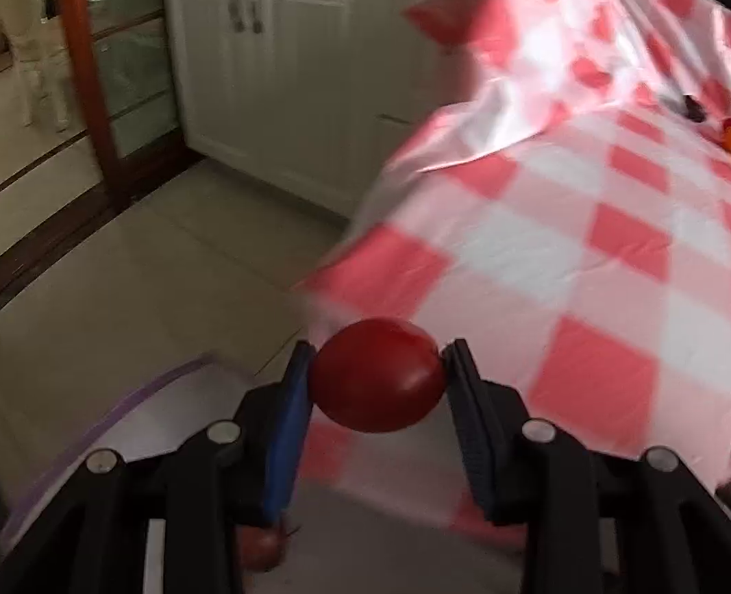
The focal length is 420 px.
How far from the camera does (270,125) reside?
3.417 feet

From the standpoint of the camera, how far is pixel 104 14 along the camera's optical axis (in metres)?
0.910

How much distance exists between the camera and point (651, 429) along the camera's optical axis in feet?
0.461

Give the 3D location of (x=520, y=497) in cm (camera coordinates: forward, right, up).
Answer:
(6.7, 2.7, -3.7)

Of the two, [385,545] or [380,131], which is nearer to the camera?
[385,545]

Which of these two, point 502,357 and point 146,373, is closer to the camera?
point 502,357

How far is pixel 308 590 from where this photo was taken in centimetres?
27.4

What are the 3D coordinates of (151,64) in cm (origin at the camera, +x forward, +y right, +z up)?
(116.7, -76.1, 77.9)

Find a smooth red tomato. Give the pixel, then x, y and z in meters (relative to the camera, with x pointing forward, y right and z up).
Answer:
(377,377), at (0.107, 0.003, -0.021)

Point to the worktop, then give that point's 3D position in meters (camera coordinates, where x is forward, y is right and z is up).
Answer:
(624,236), at (0.219, 0.156, 0.033)

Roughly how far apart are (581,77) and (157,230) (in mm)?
1259

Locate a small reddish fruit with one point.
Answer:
[262, 546]

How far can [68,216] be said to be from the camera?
1242 mm

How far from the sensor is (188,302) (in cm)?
105.2

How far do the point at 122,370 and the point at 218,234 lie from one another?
51.1 cm

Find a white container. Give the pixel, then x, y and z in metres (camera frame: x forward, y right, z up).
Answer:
(316,572), at (0.284, -0.041, -0.221)

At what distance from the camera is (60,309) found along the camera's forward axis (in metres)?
1.002

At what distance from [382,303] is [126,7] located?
1432 mm

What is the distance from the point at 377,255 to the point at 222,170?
141.7 centimetres

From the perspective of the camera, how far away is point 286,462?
8.3 cm
